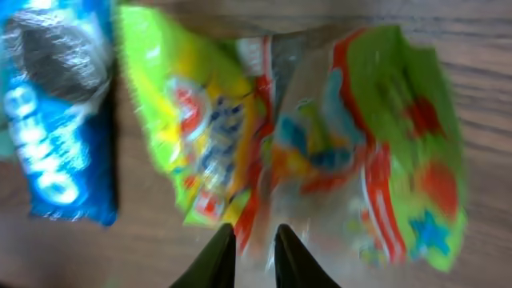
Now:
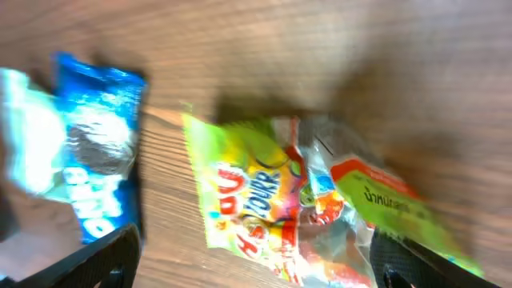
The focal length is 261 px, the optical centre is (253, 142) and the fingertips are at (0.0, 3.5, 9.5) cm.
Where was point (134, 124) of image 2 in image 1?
[109, 27]
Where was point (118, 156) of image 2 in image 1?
[84, 73]
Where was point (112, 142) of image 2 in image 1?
[74, 49]
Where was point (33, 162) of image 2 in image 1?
out of view
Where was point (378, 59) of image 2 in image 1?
out of view
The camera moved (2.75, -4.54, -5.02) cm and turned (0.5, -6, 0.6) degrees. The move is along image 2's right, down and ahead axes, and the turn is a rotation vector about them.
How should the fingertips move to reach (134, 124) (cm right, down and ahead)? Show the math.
Match in image 1: (109, 27)
Lens distortion: small
With the camera's turn undone = (109, 27) rotated by (-0.5, 6, -0.6) degrees = (142, 37)
Disparity in y = 37 - 124 = -87 px
Pixels from centre = 37 - 142 = -105 px
Depth = (focal length × move down - pixels from centre × move ahead) / disparity = (261 × (-4.54) - (-105) × (-5.02)) / (-87) = (-1184.94 - 527.1) / (-87) = -1712.04 / (-87) = 19.7 cm
Right of the camera = (x - centre x) × depth / focal length = (134 - 253) × 19.7 / 261 = -9.0 cm
Down from the camera = (y - centre y) × depth / focal length = (124 - 142) × 19.7 / 261 = -1.4 cm
Offset = (right, down, depth) - fingertips = (-9.0, -1.4, 19.7) - (0.0, 3.5, 9.5) = (-9.0, -4.9, 10.2) cm
Would the fingertips close on that exact spot? no
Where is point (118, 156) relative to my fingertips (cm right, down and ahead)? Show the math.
Match in image 1: (84, 73)
Lens distortion: small
With the camera's turn undone = (84, 73) rotated by (-0.5, 6, -0.6) degrees = (120, 81)
Disparity in y = 81 - 156 = -75 px
Pixels from centre = 81 - 142 = -61 px
Depth = (focal length × move down - pixels from centre × move ahead) / disparity = (261 × (-4.54) - (-61) × (-5.02)) / (-75) = (-1184.94 - 306.22) / (-75) = -1491.16 / (-75) = 19.9 cm
Right of the camera ≈ -10.5 cm
Down from the camera ≈ 1.0 cm
Offset = (right, down, depth) - fingertips = (-10.5, 1.0, 19.9) - (0.0, 3.5, 9.5) = (-10.5, -2.5, 10.4) cm
Would the fingertips close on that exact spot? no
